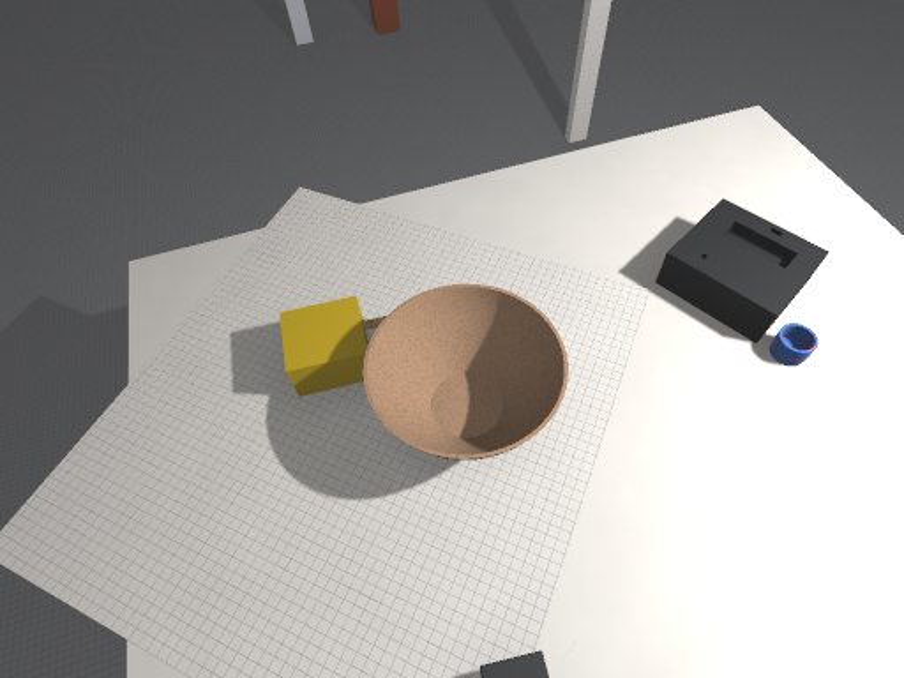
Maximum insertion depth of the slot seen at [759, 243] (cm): 1.4
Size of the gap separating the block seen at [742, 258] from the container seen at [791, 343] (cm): 0.9
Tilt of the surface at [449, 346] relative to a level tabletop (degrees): 52
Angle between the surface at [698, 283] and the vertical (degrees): 1
